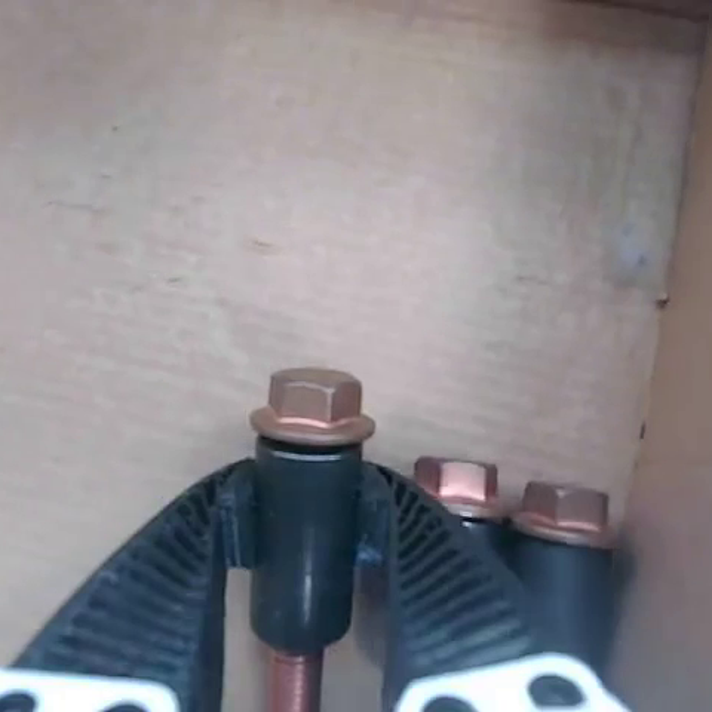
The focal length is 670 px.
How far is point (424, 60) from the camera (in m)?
0.172
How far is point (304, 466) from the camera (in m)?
0.112
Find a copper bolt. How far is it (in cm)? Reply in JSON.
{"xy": [312, 408], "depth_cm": 11.3}
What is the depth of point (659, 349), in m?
0.153
